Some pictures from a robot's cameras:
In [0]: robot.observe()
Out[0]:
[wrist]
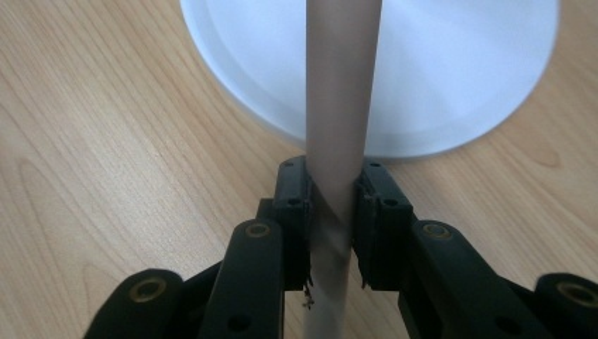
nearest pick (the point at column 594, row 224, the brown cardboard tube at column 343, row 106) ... The brown cardboard tube at column 343, row 106
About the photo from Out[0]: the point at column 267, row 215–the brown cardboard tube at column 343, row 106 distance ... 0.035 meters
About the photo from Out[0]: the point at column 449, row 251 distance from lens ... 0.063 meters
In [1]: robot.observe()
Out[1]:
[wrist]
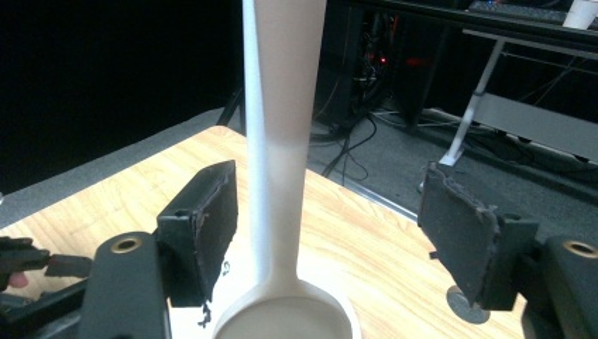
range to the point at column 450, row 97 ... 1.970 meters
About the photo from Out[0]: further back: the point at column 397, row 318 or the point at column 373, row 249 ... The point at column 397, row 318
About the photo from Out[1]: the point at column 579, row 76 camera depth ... 1.377 meters
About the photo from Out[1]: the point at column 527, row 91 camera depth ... 1.525 meters
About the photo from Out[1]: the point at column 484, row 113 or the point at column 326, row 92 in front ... The point at column 484, row 113
